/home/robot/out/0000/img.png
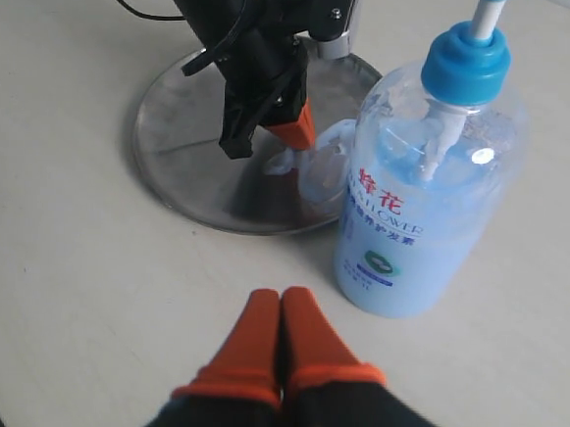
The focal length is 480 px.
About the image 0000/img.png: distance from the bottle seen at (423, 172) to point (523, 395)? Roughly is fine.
20 cm
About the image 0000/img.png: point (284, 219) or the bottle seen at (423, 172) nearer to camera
the bottle seen at (423, 172)
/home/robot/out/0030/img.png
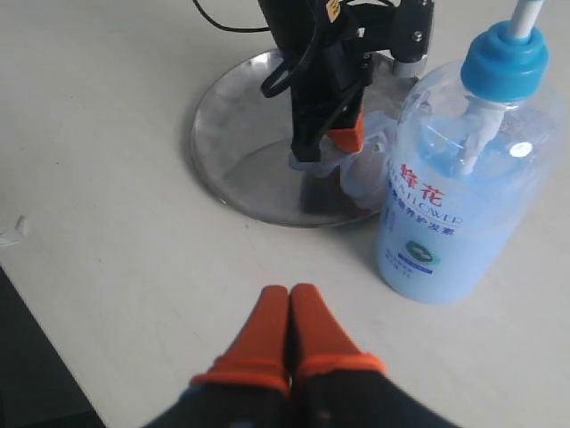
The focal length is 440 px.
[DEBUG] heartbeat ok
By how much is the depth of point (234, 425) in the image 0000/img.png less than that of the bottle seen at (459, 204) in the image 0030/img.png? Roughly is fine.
18 cm
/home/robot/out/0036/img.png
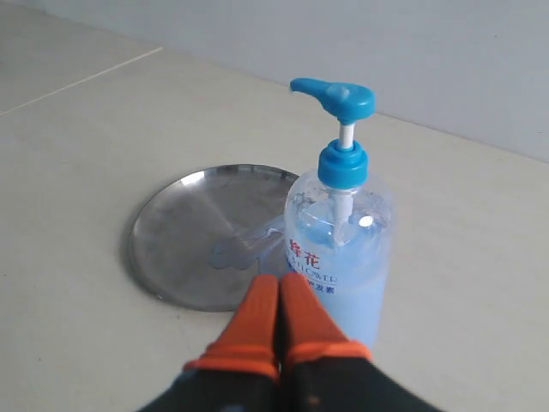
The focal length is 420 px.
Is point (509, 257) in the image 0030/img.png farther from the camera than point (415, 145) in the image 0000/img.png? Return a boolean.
true
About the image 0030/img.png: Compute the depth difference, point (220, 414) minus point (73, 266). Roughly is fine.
-35 cm
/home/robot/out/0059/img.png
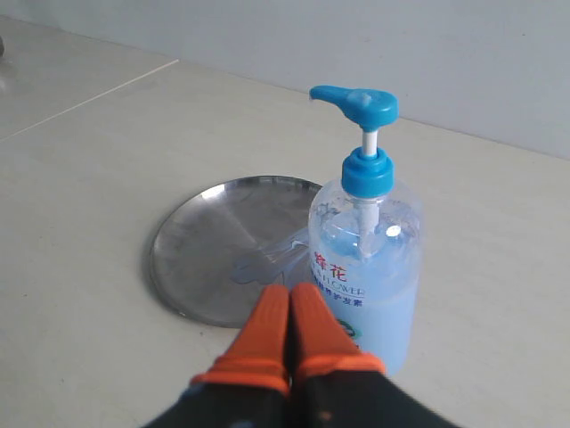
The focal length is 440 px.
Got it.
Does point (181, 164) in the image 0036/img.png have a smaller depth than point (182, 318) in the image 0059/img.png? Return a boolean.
false
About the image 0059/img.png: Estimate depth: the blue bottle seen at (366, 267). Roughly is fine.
31 cm
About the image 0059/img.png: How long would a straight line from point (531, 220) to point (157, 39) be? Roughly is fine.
90 cm
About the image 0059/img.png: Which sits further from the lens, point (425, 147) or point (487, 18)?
point (425, 147)
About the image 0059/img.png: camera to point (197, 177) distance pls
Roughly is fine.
68 cm
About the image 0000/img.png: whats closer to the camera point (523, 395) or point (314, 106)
point (523, 395)
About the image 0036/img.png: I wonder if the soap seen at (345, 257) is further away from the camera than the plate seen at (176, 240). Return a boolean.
false
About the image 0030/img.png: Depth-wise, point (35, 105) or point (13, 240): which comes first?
point (13, 240)
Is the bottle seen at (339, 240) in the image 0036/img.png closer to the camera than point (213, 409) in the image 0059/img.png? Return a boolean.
false
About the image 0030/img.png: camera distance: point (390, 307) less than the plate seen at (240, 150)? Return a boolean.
true
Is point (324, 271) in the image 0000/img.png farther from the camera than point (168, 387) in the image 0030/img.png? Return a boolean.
true
